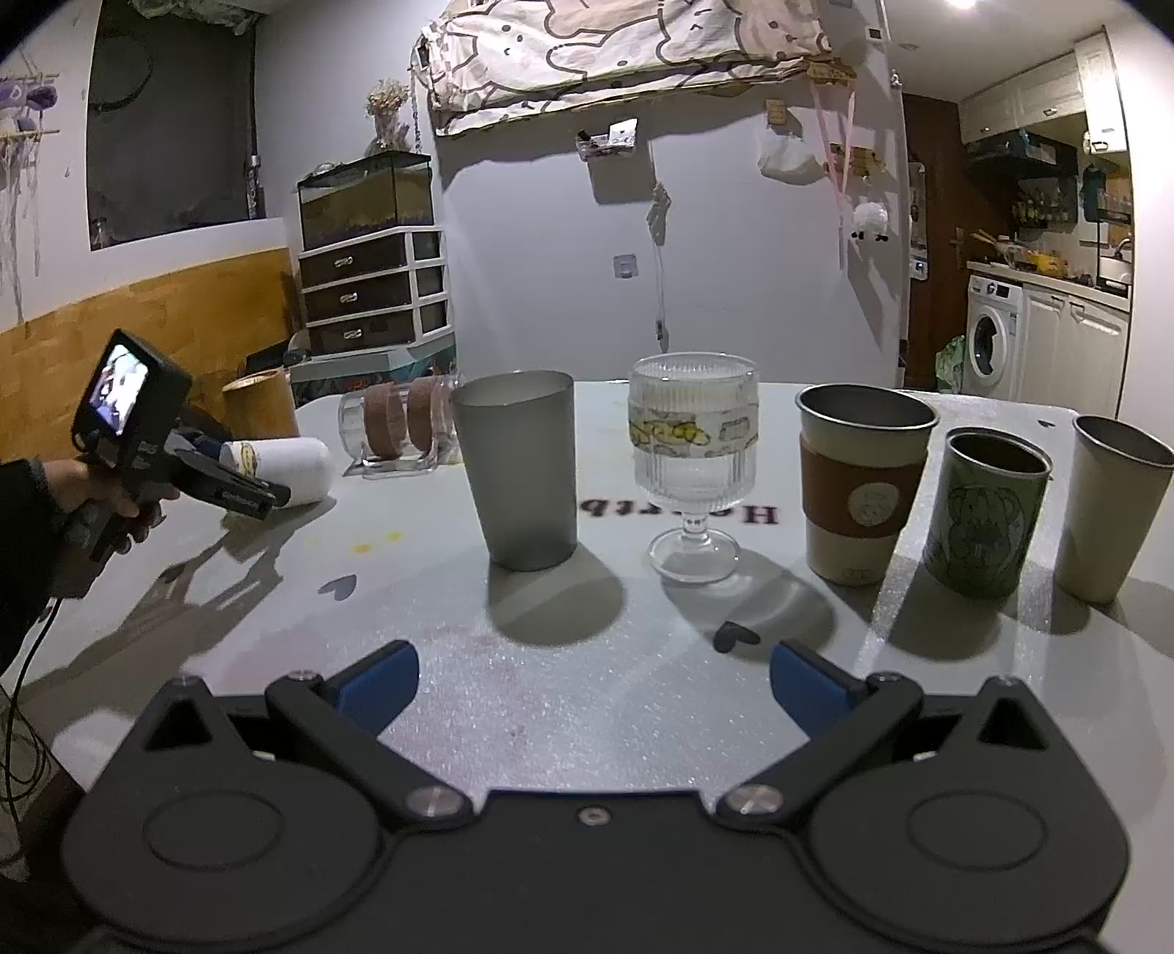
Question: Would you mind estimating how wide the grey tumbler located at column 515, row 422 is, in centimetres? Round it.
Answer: Probably around 6 cm.

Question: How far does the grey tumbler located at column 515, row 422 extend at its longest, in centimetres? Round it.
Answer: Approximately 13 cm.

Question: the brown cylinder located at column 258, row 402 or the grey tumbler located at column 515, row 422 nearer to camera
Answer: The grey tumbler is closest.

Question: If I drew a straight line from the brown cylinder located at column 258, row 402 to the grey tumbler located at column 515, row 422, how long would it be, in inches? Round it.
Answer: They're about 12 in apart.

